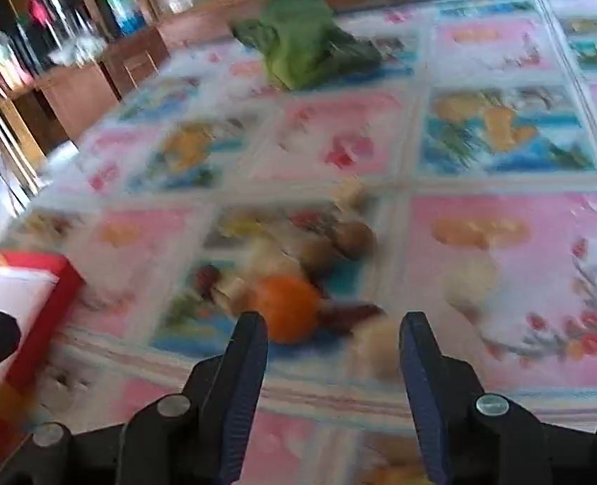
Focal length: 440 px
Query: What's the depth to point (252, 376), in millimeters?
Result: 102mm
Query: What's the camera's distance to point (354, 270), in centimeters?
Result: 24.3cm
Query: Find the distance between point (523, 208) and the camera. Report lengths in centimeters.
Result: 23.0cm
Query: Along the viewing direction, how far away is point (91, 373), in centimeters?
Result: 25.0cm
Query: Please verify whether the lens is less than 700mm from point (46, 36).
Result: no
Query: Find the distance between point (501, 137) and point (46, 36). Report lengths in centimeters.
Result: 182.5cm
